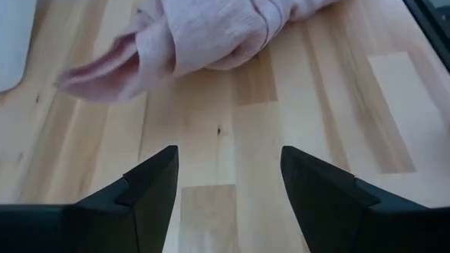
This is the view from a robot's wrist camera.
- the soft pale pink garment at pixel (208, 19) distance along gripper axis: 0.095 m
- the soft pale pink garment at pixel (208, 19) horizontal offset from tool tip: 0.009 m to the left
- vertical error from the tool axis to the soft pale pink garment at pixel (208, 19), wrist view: 0.061 m up
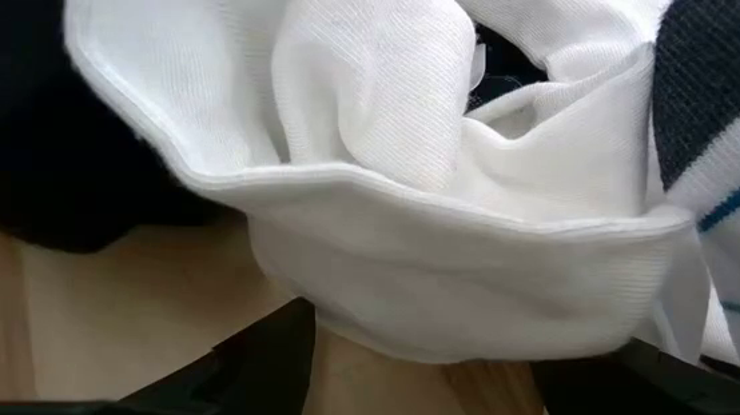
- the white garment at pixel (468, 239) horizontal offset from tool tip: 0.003 m to the right
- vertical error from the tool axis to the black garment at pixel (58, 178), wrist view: 0.038 m up
